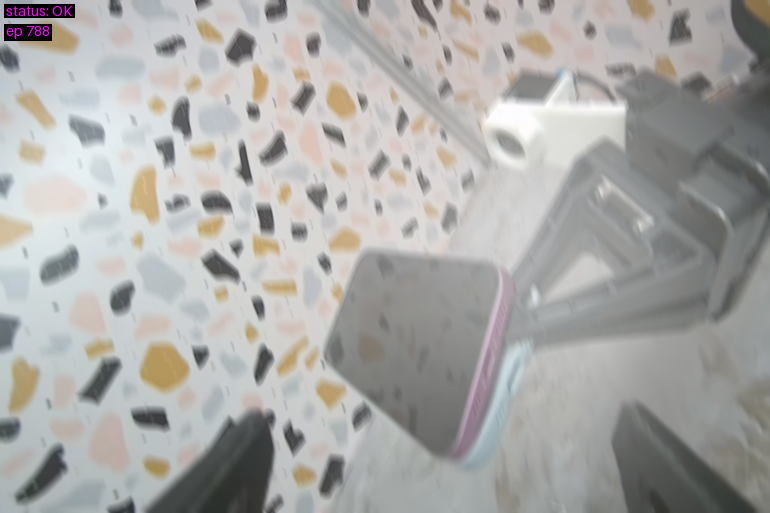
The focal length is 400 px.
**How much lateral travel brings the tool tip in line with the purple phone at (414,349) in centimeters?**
left: 1.0 centimetres

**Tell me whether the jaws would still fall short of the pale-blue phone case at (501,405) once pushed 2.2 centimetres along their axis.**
yep

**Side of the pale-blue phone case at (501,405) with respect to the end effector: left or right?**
right

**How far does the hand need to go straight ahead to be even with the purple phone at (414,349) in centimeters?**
~7.0 centimetres

